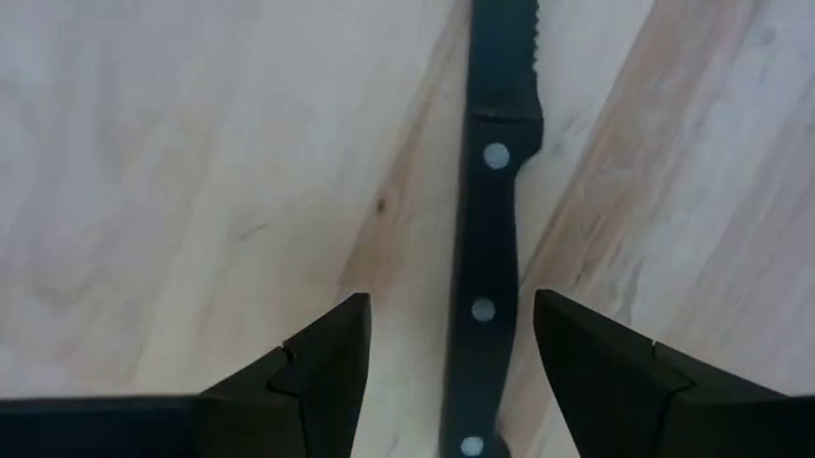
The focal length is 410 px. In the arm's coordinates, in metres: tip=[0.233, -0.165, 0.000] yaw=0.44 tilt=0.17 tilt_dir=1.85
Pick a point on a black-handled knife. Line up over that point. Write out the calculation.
Black-handled knife: at (484, 293)
Going straight down, the gripper lands at: (444, 289)
Gap right in the picture ≈ 0.012 m
Gap up in the picture ≈ 0.000 m
Picture right, in the arm's axes = (cos(yaw), sin(yaw)) = (cos(0.44), sin(0.44)) = (0.905, 0.426)
Picture up, in the arm's axes = (-sin(yaw), cos(yaw)) = (-0.426, 0.905)
Move = gap right × picture right + gap up × picture up = 0.012 × (0.905, 0.426) + 0.000 × (-0.426, 0.905) = (0.011, 0.005) m
Target = tip + move = (0.233, -0.165) + (0.011, 0.005) = (0.244, -0.160) m
Length of the move = √(0.011² + 0.005²) = 0.012 m
Lined up before moving (within 0.02 m)? 0.012 < 0.02, so yes
